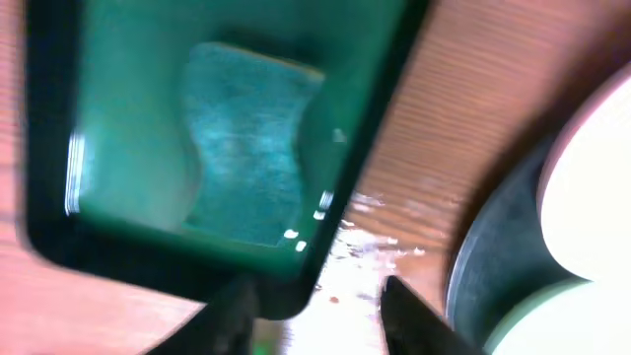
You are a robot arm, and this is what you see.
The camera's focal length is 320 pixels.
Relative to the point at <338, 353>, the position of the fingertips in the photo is higher.
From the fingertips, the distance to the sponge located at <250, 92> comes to 11.9 centimetres.
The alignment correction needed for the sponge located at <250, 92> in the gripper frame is 3.6 centimetres to the left and 3.7 centimetres up.
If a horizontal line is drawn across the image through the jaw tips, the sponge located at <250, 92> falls above it.
